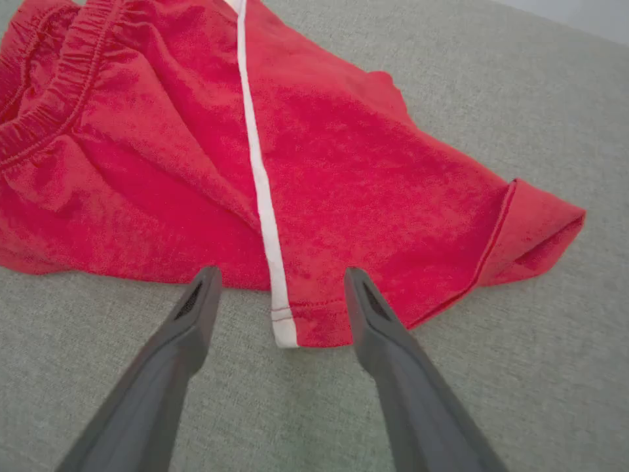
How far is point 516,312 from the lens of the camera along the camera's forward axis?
0.514ft

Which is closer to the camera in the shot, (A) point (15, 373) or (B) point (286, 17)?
(A) point (15, 373)

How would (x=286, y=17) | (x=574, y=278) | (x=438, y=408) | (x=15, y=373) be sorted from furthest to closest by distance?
(x=286, y=17), (x=574, y=278), (x=15, y=373), (x=438, y=408)

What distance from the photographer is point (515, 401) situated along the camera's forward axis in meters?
0.14

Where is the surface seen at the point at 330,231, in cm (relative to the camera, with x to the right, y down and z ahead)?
(0.8, -0.2, 15.7)

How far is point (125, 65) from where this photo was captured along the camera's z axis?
160 mm

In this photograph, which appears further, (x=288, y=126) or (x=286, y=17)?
(x=286, y=17)

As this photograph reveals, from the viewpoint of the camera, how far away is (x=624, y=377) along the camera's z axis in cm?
14.8

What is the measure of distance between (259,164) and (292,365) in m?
0.10

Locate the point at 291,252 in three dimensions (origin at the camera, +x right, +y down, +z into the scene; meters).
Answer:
(-0.011, 0.007, 0.151)

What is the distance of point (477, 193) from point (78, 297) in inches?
7.85

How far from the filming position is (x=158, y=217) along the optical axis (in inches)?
5.87

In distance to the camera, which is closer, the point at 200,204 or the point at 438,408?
the point at 438,408

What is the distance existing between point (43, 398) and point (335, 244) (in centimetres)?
15.3

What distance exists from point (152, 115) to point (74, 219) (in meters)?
0.06

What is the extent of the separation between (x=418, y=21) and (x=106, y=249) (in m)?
0.28

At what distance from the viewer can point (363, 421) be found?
134mm

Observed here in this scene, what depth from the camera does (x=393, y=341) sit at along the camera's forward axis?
8.0 cm

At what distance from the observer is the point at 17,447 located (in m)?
0.12

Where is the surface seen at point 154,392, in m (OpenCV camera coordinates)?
(-0.033, 0.033, 0.062)

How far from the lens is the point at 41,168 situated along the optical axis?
144 millimetres

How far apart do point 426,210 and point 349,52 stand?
0.443 ft

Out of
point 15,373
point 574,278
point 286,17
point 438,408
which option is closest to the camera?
point 438,408
